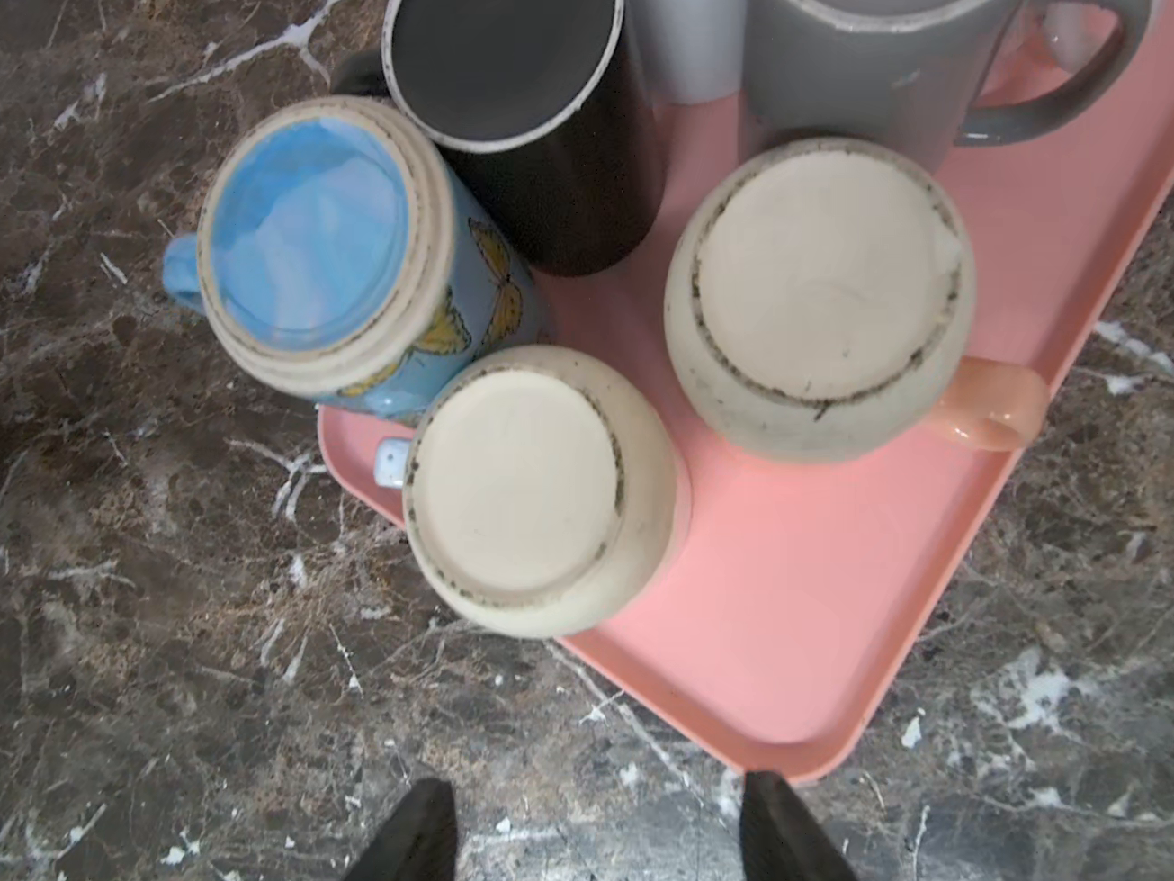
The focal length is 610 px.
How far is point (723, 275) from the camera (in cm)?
16.5
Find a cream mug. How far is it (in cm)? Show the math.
Pixel: (825, 271)
Endpoints: (665, 310), (975, 290)
Apparent span = √((975 - 665)² + (310 - 290)²) = 311 px
Actual span ≈ 7.9 cm
Distance from the camera = focal length · actual span / apparent span = 610 · 7.9 / 311 = 15.5 cm
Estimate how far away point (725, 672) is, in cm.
24.7
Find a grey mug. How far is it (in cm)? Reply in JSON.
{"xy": [866, 76], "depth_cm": 15.5}
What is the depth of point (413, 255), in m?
0.166
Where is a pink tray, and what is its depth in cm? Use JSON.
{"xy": [765, 642], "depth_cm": 24.5}
